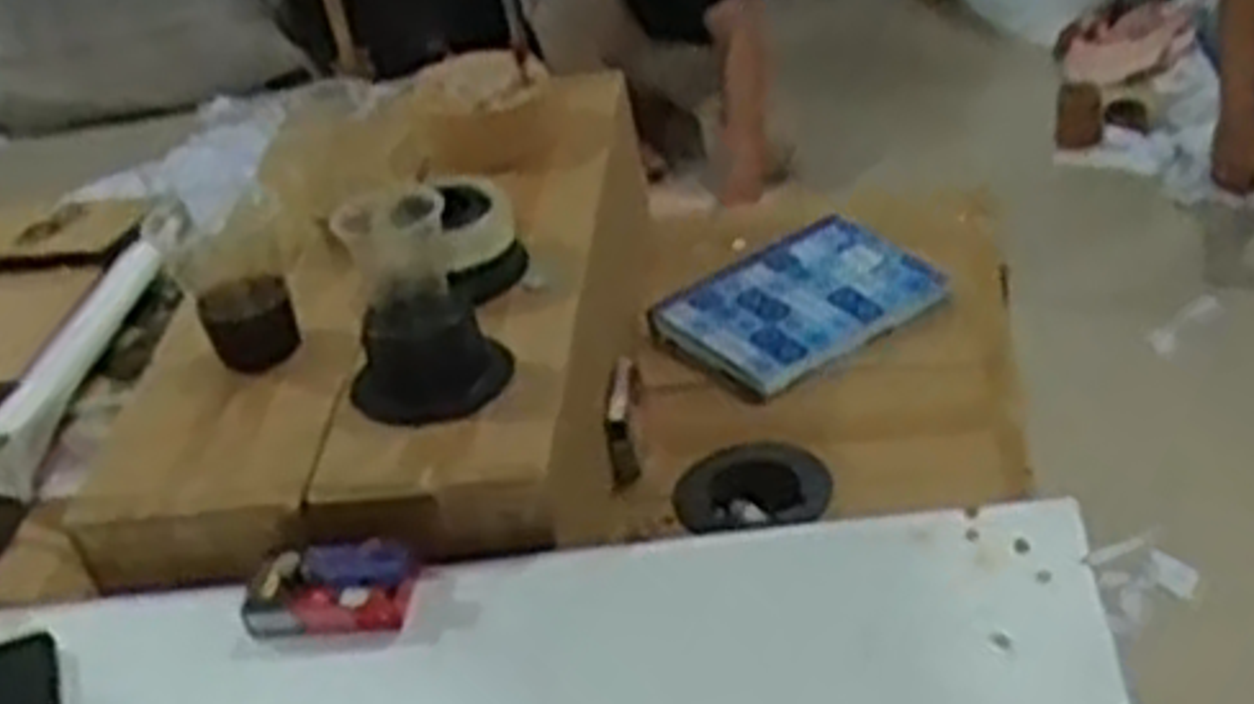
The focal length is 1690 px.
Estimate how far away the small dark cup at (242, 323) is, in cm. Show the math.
Endpoints: (236, 278), (265, 372)
Physical size ≈ 6.8 cm
Size in the image = √((265 - 236)² + (372 - 278)²) = 98 px
Depth = focal length × physical size / size in the image = 1690 × 6.8 / 98 = 117.3 cm
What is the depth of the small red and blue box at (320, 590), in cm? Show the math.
Endpoints: (245, 594), (415, 586)
Physical size ≈ 10.2 cm
Size in the image = √((415 - 245)² + (594 - 586)²) = 170 px
Depth = focal length × physical size / size in the image = 1690 × 10.2 / 170 = 101.4 cm
